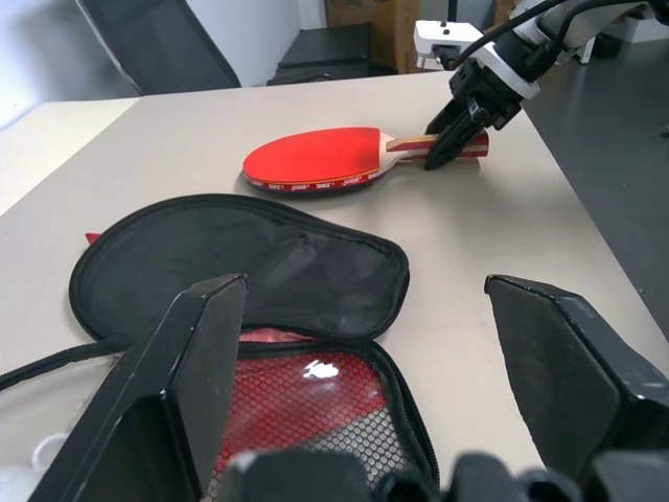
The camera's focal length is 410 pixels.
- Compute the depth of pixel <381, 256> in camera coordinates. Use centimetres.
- About 32.1 cm
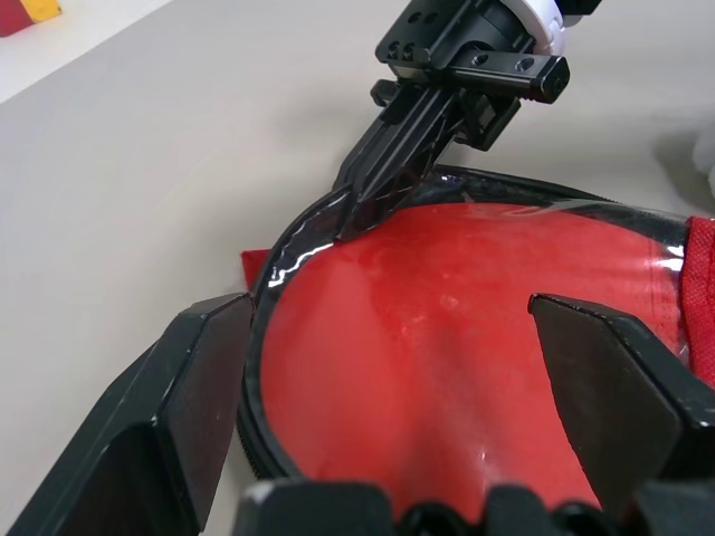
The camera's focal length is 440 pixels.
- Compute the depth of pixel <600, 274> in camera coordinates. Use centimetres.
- About 17.3 cm
